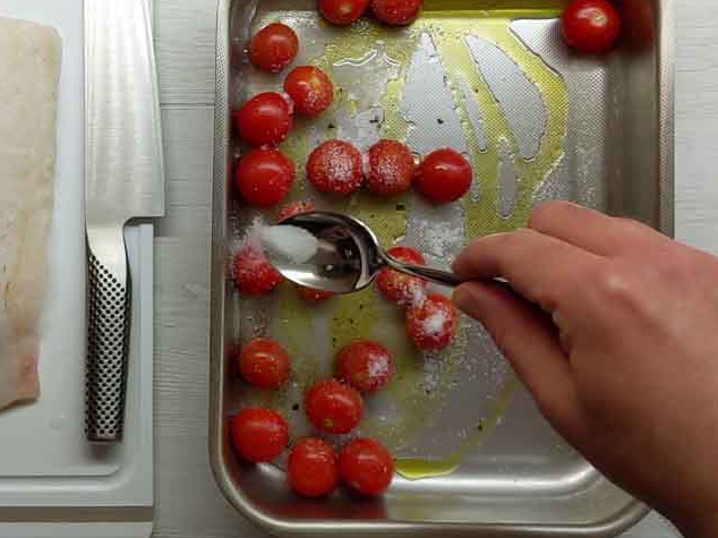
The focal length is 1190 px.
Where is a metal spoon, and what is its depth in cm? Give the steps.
Pixel: (334, 254)
Edges: (263, 238), (460, 280)
Size in pixels = sqrt((460 - 263)^2 + (280 - 238)^2) = 201 px
Physical size: about 12.1 cm
Distance = focal length * physical size / size in pixels = 1190 * 12.1 / 201 = 71.6 cm
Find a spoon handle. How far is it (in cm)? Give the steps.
Pixel: (438, 275)
Edges: (389, 264), (512, 289)
Size in pixels = sqrt((512 - 389)^2 + (289 - 264)^2) = 126 px
Physical size: about 6.6 cm
Distance = focal length * physical size / size in pixels = 1190 * 6.6 / 126 = 62.3 cm
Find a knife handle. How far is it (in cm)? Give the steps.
Pixel: (107, 333)
Edges: (104, 440), (109, 229)
Size in pixels = sqrt((109 - 104)^2 + (440 - 229)^2) = 211 px
Physical size: about 13.2 cm
Distance = focal length * physical size / size in pixels = 1190 * 13.2 / 211 = 74.4 cm
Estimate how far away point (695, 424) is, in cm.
52.4
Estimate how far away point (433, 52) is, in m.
0.770
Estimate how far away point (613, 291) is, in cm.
52.8
